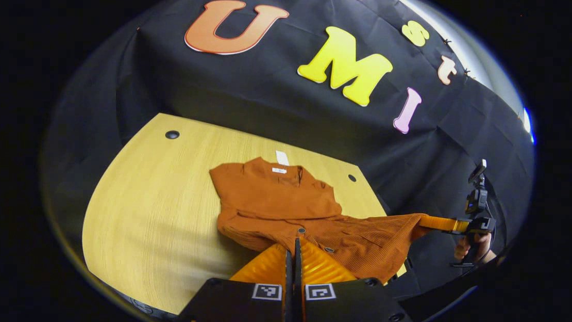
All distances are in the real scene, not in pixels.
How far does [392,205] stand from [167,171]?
1288 millimetres

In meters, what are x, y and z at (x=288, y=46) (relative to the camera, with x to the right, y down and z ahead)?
(-0.001, -0.413, 0.401)

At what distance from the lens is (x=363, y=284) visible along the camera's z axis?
0.056 metres

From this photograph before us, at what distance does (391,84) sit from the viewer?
537 mm

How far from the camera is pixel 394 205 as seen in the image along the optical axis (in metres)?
0.960

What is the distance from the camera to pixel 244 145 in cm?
60.0

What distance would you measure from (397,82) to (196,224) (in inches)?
35.82

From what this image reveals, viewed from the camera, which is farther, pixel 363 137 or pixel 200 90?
pixel 363 137

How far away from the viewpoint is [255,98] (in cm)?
52.6

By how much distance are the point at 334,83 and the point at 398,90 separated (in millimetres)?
338

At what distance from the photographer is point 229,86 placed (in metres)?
0.472

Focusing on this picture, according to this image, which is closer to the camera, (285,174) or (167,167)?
(167,167)

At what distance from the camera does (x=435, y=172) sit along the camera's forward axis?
0.756 m

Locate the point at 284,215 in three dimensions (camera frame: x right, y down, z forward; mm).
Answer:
(-4, 154, 389)

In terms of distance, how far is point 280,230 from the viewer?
14.24 inches

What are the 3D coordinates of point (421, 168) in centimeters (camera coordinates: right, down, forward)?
(91.6, 4.4, 84.4)

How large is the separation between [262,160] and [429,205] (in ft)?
3.458

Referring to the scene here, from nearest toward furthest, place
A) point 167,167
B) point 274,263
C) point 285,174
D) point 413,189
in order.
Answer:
point 274,263 < point 167,167 < point 285,174 < point 413,189

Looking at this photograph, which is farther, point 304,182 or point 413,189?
point 413,189

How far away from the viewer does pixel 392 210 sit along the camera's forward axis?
969mm

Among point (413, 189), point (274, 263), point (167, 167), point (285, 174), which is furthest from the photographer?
point (413, 189)

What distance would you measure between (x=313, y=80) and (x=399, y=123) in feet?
1.760

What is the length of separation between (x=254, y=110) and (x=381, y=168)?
0.840 metres
